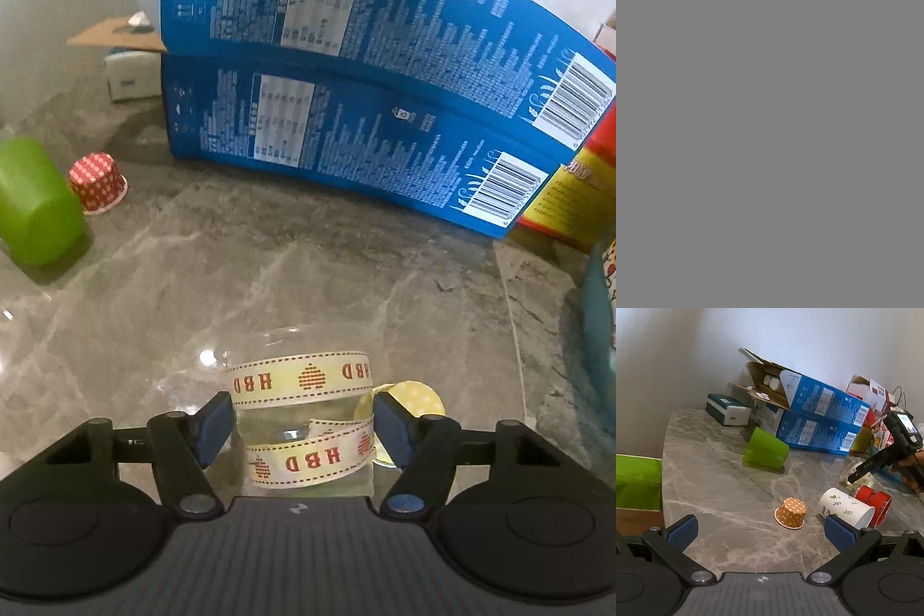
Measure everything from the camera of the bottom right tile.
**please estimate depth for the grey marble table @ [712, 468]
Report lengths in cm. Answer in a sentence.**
Along the camera's viewing axis, the grey marble table @ [712, 468] is 37.0 cm out.

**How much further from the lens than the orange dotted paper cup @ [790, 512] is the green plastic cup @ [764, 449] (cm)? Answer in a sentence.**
Subtracting the depth of the orange dotted paper cup @ [790, 512] from that of the green plastic cup @ [764, 449] gives 12.0 cm.

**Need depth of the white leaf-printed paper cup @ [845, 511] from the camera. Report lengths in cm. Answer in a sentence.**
The photo places the white leaf-printed paper cup @ [845, 511] at a depth of 28.3 cm.

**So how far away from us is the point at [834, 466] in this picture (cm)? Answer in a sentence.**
The camera sees the point at [834, 466] at a depth of 56.3 cm.

